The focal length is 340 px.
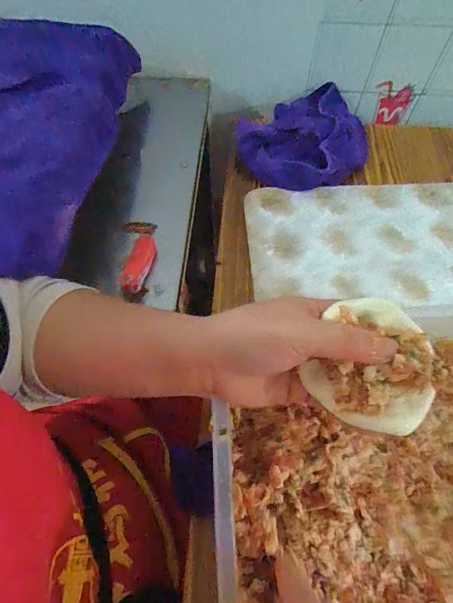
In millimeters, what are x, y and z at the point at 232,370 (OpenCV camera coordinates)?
(4, 43, 210)

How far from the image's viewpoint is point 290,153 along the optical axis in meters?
0.508

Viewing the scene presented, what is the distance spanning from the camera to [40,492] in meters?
0.220

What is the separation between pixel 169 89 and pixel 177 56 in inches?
5.21

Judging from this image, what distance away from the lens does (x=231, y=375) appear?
0.214 meters

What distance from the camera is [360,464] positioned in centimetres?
27.1

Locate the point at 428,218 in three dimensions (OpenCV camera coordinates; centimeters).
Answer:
(29.0, -12.0, 48.6)

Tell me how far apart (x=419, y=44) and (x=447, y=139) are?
0.154 metres

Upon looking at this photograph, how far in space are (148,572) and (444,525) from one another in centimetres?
27.7

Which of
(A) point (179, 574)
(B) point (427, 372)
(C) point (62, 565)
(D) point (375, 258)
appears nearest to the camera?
(B) point (427, 372)

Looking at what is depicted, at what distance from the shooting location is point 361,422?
7.75 inches

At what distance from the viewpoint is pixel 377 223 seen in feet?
1.590

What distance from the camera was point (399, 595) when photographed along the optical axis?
0.234 meters

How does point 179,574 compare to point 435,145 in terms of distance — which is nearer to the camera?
point 179,574

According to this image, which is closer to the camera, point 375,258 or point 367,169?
point 375,258

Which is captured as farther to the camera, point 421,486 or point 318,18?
point 318,18

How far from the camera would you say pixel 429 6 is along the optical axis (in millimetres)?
493

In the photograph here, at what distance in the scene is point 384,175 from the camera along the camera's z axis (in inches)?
22.35

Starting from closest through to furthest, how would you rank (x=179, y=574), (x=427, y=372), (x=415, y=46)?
(x=427, y=372), (x=179, y=574), (x=415, y=46)

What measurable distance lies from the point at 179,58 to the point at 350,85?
1.013 ft

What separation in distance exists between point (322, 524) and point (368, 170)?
1.704ft

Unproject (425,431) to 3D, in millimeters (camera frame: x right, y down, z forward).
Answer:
(171, 112, 292)

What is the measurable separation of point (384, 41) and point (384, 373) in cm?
58.5
